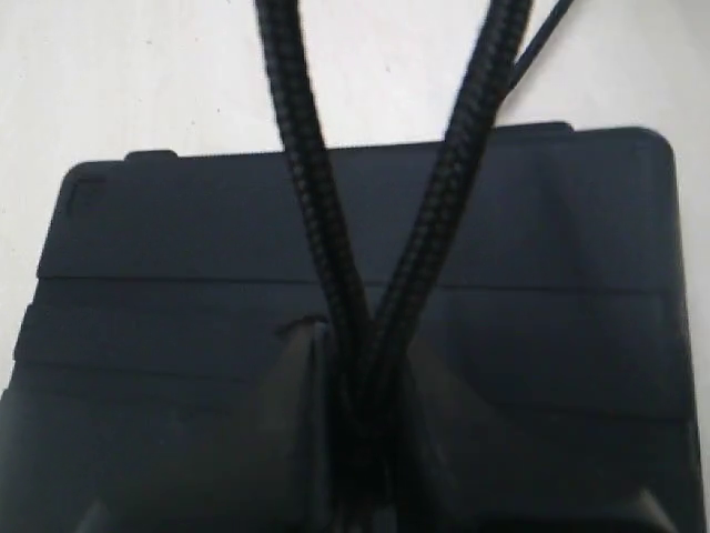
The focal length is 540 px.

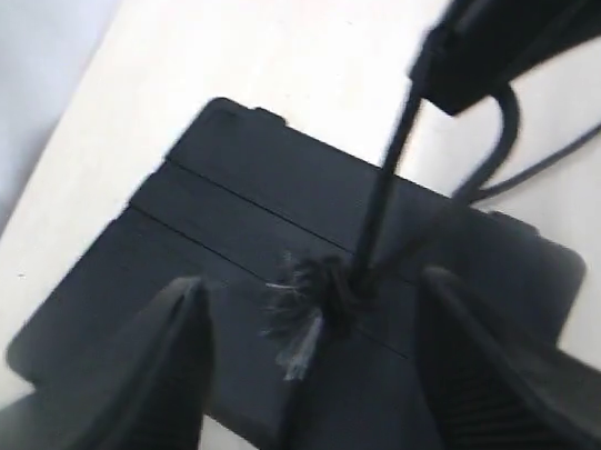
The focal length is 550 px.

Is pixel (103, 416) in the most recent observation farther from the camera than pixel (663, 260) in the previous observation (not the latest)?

no

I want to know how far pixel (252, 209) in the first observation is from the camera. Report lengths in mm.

about 220mm

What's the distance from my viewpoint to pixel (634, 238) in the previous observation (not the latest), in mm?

about 174mm

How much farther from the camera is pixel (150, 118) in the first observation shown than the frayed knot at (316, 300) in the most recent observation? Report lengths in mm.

53mm

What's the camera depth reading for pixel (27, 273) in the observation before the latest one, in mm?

about 352mm

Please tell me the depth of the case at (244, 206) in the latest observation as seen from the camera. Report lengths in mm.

about 332mm

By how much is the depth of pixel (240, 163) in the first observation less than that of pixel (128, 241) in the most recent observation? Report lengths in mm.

102mm

